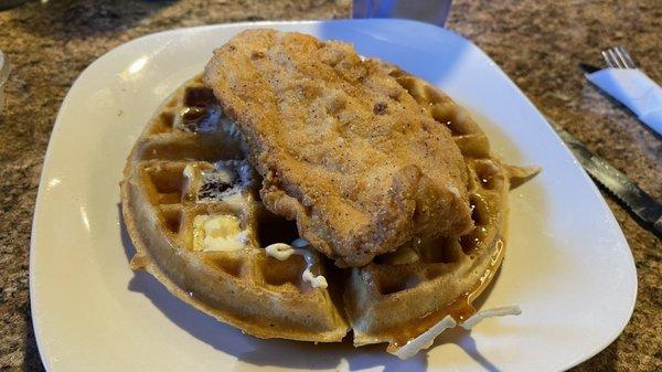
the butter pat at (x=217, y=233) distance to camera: 456 mm
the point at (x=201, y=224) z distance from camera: 457 mm
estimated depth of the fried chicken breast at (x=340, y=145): 446 mm
